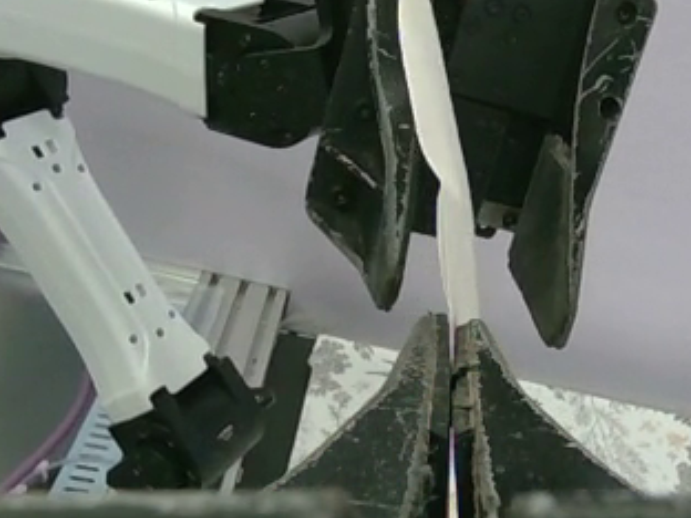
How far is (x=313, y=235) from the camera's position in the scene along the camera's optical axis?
884 millimetres

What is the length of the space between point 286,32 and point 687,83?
492mm

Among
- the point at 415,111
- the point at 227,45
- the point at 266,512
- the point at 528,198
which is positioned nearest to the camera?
the point at 266,512

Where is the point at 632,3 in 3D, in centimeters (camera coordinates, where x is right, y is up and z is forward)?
(9.2, 8.2, 26.7)

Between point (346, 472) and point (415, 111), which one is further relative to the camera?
point (415, 111)

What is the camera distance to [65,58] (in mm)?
468

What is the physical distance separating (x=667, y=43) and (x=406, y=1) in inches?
21.90

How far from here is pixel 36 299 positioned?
2.744ft

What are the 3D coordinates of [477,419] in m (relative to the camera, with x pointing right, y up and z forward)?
(0.015, -0.018, 0.099)

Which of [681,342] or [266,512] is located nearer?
[266,512]

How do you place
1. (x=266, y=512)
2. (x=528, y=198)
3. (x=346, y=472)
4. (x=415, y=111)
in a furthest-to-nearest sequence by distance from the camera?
(x=528, y=198) > (x=415, y=111) > (x=346, y=472) > (x=266, y=512)

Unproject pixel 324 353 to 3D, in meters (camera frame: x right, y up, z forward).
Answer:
(-0.018, -0.091, 0.859)

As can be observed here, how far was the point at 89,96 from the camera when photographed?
2.706ft

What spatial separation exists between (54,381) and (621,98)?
609 millimetres

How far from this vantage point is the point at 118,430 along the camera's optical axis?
57.2 cm

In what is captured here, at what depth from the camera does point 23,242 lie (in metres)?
0.55

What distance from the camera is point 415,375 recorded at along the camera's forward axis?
0.12 metres

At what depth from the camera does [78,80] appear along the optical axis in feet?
2.68

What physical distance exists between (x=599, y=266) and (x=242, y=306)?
1.193 feet

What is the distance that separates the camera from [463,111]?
28.9 cm

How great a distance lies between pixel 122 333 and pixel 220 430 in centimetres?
9.0

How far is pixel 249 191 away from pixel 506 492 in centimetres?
79.8

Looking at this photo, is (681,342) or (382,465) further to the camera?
(681,342)
